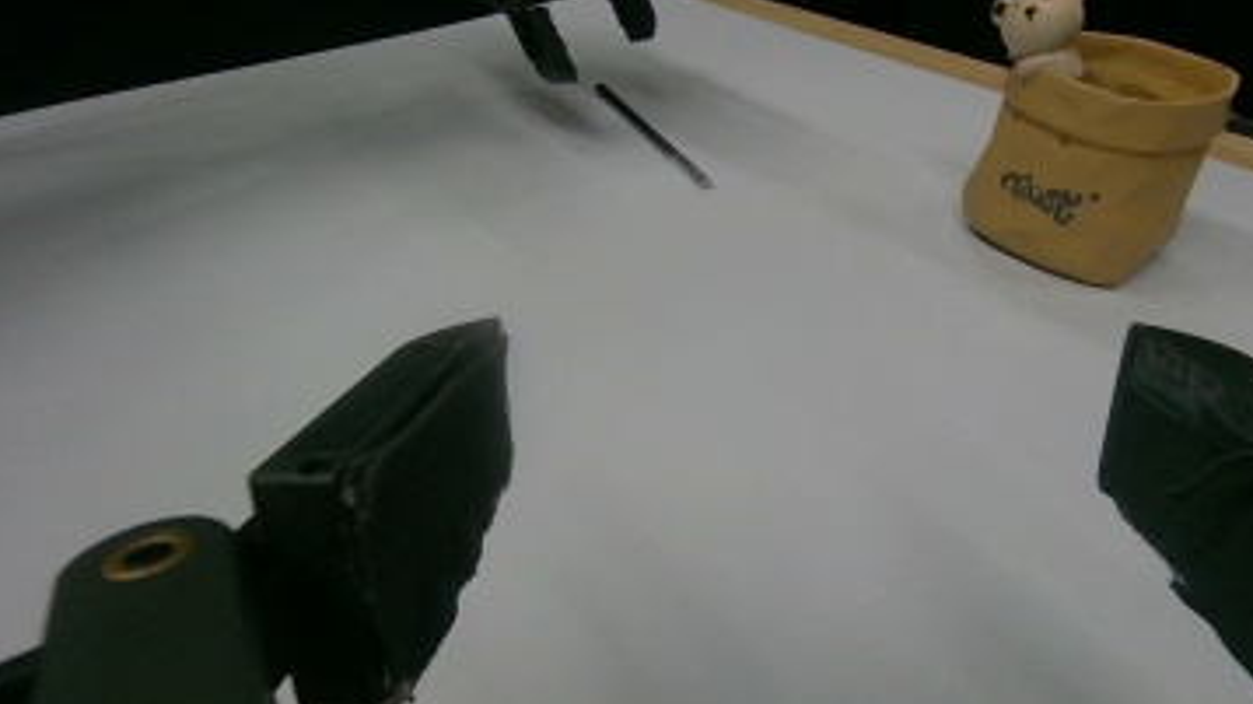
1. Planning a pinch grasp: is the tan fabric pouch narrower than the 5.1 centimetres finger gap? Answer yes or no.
No
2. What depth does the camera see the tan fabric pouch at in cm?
27.2
